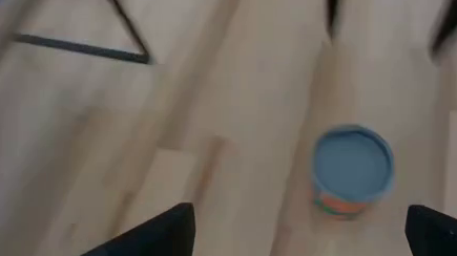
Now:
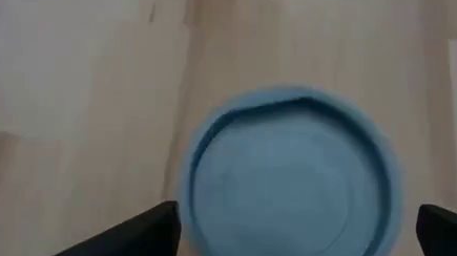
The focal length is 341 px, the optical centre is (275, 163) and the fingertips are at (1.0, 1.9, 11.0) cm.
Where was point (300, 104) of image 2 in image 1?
[356, 133]
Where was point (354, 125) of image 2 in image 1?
[380, 144]
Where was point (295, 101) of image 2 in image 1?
[354, 131]
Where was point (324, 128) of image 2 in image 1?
[366, 144]
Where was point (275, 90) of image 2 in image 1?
[347, 125]
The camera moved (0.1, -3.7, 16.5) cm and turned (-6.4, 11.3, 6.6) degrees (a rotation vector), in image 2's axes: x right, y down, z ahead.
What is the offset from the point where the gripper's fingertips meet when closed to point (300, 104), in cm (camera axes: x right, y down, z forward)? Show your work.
Same point in image 1: (356, 133)
Lens distortion: small, but there's too little parallax to triangulate reliably
Estimated depth ≈ 10.6 cm
Right of the camera = (x − centre x) × depth ÷ focal length = (300 − 275) × 10.6 ÷ 341 = 0.8 cm
Down from the camera = (y − centre y) × depth ÷ focal length = (104 − 163) × 10.6 ÷ 341 = -1.8 cm
From the fingertips = (right, down, depth) − fingertips = (0.8, -1.8, 10.6) − (1.0, 1.9, 11.0) = (-0.2, -3.7, -0.4) cm
Between the fingers? no
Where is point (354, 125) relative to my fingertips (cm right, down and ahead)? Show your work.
Same point in image 1: (380, 144)
Lens distortion: small
With the camera's turn undone = (380, 144) rotated by (6.4, -11.3, -6.6) degrees = (306, 99)
Shift in x = 306 − 354 = -48 px
Pixels from centre = 306 − 275 = 31 px
Depth = (focal length × move right − pixels from centre × move ahead) ÷ shift = (341 × 0.1 − 31 × 16.5) ÷ (-48) = (34.1 − 511.5) ÷ (-48) = -477.4 ÷ (-48) = 9.9 cm
Right of the camera = (x − centre x) × depth ÷ focal length = (354 − 275) × 9.9 ÷ 341 = 2.3 cm
Down from the camera = (y − centre y) × depth ÷ focal length = (125 − 163) × 9.9 ÷ 341 = -1.1 cm
From the fingertips = (right, down, depth) − fingertips = (2.3, -1.1, 9.9) − (1.0, 1.9, 11.0) = (1.3, -3.0, -1.1) cm
Between the fingers? no
